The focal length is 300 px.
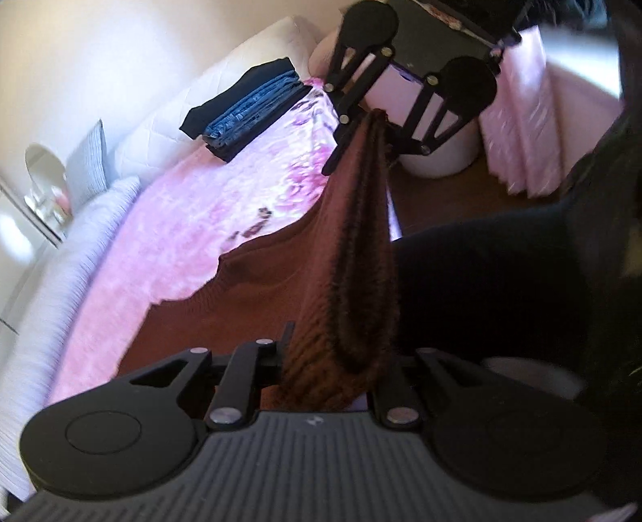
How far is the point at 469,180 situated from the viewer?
1042 mm

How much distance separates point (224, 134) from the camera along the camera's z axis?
0.782 meters

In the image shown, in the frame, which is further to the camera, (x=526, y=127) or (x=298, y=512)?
(x=526, y=127)

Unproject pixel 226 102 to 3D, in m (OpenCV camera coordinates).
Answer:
(-0.269, -0.458, 0.766)

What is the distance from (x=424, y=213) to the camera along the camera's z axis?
3.522 ft

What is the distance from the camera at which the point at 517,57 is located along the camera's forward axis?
0.495 meters

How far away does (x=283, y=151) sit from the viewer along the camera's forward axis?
0.619m

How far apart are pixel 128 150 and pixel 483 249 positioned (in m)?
1.548

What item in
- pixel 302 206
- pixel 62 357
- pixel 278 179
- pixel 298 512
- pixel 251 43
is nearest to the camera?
pixel 298 512

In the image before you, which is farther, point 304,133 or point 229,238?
point 304,133

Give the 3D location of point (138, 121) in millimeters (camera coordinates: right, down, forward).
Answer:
(-913, -705, 1222)

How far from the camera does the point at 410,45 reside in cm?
17.2

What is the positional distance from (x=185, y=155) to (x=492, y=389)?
1.403m

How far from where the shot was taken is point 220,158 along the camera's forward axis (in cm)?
86.3

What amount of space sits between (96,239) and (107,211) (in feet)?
0.535

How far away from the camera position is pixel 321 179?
0.461 meters

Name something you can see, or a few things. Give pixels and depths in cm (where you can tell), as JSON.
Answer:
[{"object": "brown knitted garment", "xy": [348, 261]}, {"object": "pink flowered bed cover", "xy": [207, 224], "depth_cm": 59.4}]

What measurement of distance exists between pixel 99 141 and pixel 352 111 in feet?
5.237
